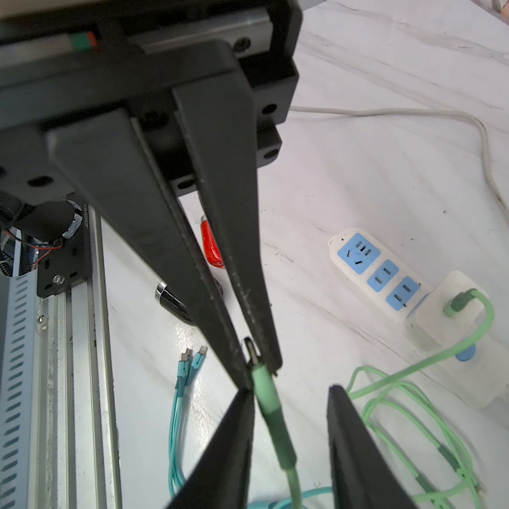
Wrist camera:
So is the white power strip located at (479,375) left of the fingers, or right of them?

right

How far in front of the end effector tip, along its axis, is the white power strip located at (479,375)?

roughly 106 millimeters

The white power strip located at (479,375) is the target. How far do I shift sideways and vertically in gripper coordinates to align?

right 157 millimeters and down 111 millimeters

